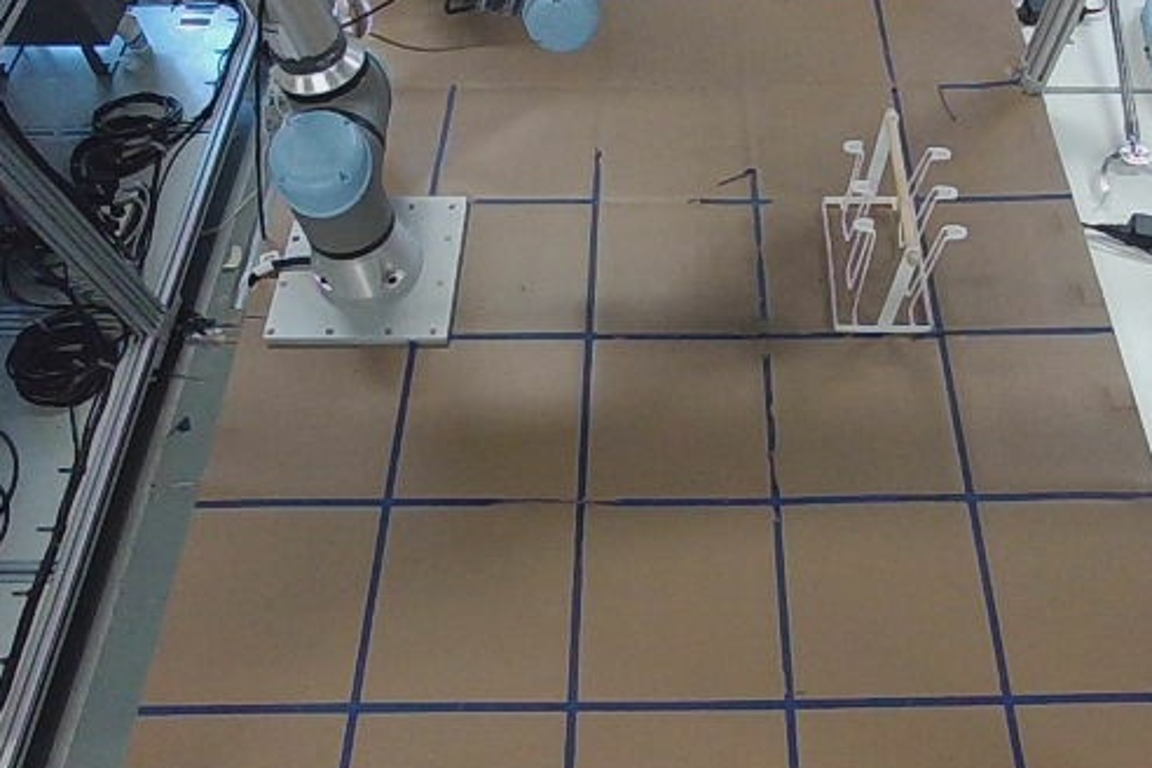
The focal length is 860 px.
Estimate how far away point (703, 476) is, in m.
1.079
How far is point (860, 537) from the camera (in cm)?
103.6
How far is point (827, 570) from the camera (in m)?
1.015
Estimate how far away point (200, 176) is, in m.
2.206
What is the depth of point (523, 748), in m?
0.924
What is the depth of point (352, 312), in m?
1.183
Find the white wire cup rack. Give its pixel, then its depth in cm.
(881, 261), 122.8 cm
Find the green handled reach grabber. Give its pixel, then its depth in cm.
(1132, 151), 141.6 cm
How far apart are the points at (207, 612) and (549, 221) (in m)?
0.677
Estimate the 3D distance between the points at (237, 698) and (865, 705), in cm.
68.9
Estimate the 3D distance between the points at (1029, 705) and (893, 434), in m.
0.346
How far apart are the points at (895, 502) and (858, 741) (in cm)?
28.1
